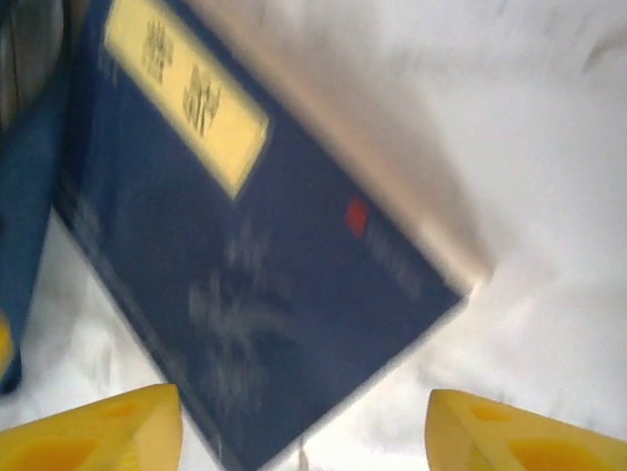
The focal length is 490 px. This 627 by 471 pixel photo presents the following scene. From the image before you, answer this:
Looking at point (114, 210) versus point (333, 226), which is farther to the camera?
point (114, 210)

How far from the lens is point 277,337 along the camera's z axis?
0.172m

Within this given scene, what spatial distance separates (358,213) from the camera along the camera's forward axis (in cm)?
14.1

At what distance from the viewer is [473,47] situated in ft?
0.483

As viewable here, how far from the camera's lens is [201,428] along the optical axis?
0.197 meters

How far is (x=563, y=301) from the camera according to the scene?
14.1 centimetres

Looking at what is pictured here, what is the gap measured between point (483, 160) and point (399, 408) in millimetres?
86

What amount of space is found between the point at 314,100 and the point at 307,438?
4.91 inches

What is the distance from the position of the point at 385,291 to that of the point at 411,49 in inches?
3.07

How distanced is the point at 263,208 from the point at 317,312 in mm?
39

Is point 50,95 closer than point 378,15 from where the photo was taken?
No

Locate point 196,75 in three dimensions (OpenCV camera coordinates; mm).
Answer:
(-41, -56, 169)

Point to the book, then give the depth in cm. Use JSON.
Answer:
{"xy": [240, 295], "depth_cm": 17.9}

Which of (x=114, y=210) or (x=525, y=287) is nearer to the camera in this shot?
(x=525, y=287)

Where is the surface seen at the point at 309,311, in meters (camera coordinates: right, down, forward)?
(-0.001, 0.025, 0.161)

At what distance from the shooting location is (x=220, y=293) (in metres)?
0.185

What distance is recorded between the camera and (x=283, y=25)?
177mm

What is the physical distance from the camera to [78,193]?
223 millimetres
